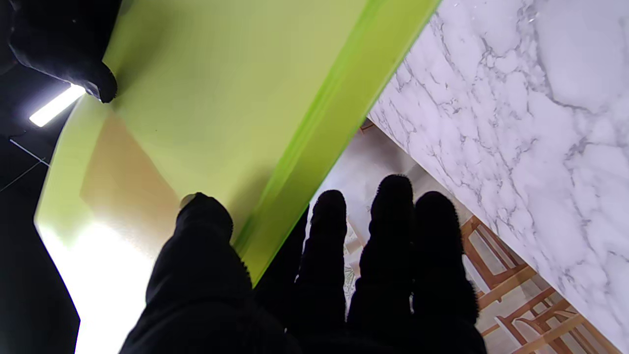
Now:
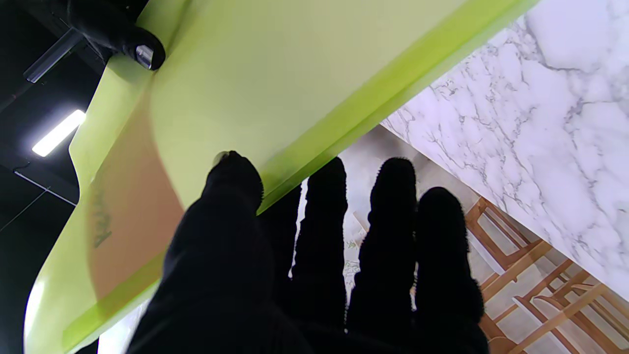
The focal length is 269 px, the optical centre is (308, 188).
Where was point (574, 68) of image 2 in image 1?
[581, 106]
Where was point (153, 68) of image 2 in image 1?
moved
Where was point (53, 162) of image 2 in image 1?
[50, 133]
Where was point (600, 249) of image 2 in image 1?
[586, 285]
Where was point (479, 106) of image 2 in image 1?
[482, 129]
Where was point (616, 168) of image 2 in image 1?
[612, 212]
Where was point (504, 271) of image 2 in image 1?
[489, 290]
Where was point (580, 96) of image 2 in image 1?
[583, 135]
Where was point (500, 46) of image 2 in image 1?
[508, 73]
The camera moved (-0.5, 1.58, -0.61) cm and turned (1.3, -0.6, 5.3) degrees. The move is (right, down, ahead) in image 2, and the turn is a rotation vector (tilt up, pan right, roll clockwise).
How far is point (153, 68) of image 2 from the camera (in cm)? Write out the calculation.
In image 1: it moved, so can't triangulate
Estimated depth ≈ 19.7 cm
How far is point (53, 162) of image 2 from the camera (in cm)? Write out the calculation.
In image 1: (50, 133)
Lens distortion: small
Without the rotation = (50, 133) rotated by (-1.3, 0.6, -5.3) degrees = (53, 163)
Disparity in y = 163 - 162 = 1 px, too small to triangulate
Estimated depth ≈ 270.8 cm
